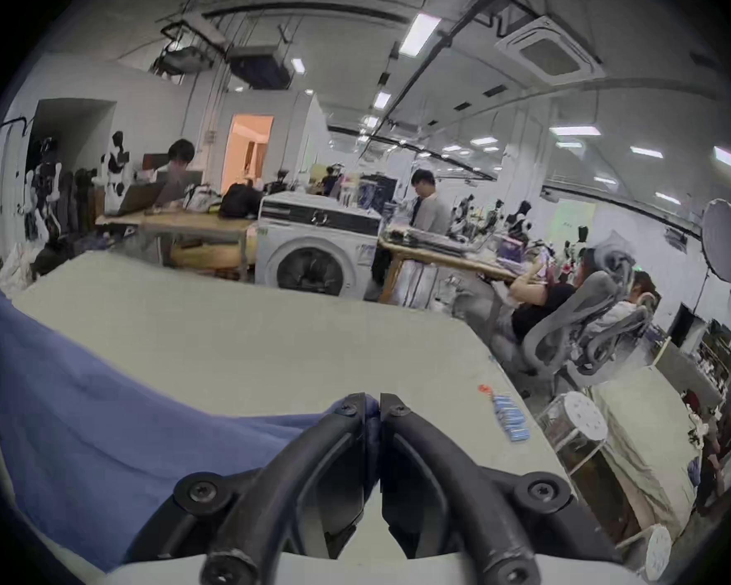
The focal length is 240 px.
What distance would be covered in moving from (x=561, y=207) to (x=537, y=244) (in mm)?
1580

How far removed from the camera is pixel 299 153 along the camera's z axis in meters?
5.061

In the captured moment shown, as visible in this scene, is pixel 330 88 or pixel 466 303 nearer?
pixel 466 303

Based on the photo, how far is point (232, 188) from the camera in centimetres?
98.4

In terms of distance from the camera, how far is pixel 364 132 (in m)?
6.604

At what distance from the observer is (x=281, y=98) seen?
4.212 meters

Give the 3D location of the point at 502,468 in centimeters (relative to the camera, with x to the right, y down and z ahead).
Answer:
(28.4, 36.8, 34.5)

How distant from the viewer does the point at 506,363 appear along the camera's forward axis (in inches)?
41.41

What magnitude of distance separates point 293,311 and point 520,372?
113.5cm

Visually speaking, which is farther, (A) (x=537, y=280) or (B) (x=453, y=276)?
(B) (x=453, y=276)

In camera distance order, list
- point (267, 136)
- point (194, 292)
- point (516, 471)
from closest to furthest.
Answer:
point (516, 471)
point (194, 292)
point (267, 136)

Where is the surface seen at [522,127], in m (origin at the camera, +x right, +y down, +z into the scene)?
(4.052, -4.319, 4.217)

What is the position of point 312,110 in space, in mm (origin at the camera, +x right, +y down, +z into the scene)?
(-1379, -4676, 4801)

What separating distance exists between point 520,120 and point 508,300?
6.554 metres

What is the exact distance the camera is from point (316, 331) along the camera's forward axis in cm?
67.5

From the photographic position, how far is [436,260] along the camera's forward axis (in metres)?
1.196

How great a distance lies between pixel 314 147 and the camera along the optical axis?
6.202m

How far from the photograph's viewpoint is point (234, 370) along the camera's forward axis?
461 millimetres

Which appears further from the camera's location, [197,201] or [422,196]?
[422,196]

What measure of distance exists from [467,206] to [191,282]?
6350mm

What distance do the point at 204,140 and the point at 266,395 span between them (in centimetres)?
634.0

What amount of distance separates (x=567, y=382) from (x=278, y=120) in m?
6.931

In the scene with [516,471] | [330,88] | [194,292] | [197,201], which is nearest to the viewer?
[516,471]
